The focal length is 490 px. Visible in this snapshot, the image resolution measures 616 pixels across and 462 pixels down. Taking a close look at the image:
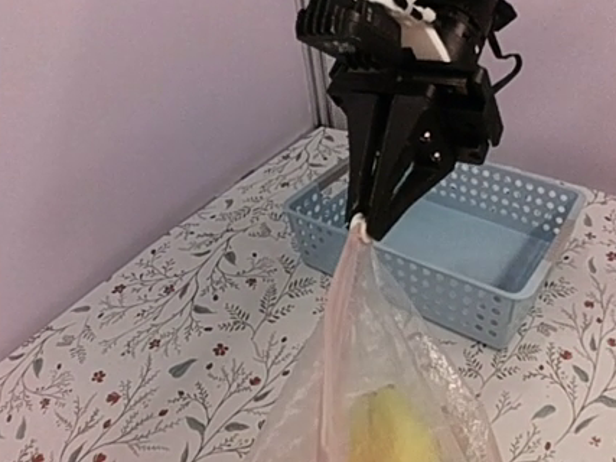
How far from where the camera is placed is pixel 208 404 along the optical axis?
17.68 inches

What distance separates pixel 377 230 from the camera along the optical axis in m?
0.27

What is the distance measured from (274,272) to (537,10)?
1.717ft

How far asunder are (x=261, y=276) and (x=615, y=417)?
0.42 metres

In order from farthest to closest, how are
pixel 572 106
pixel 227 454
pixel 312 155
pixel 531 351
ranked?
1. pixel 312 155
2. pixel 572 106
3. pixel 531 351
4. pixel 227 454

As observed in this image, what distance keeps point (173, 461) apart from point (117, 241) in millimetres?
351

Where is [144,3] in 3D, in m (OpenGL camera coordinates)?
(-0.217, 0.302, -0.583)

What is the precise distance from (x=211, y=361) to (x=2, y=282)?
0.28 meters

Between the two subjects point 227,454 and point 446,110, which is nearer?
point 446,110

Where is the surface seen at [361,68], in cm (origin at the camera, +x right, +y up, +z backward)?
(3.1, 9.6, -28.0)

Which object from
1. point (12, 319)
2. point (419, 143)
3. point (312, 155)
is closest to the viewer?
point (419, 143)

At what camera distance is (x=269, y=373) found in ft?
1.56

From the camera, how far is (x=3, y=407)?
0.47 m

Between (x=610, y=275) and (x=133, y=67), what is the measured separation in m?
0.65

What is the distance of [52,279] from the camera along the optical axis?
0.58 metres

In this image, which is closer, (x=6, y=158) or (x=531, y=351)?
(x=531, y=351)

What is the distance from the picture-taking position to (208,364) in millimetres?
492

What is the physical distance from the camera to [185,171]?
2.383 ft

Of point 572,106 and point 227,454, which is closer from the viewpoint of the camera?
point 227,454

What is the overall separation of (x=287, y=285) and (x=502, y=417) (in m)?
0.29

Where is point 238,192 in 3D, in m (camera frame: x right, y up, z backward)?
(-0.108, 0.060, -0.763)

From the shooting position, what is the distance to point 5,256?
0.52m

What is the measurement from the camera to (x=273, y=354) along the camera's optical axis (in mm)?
494
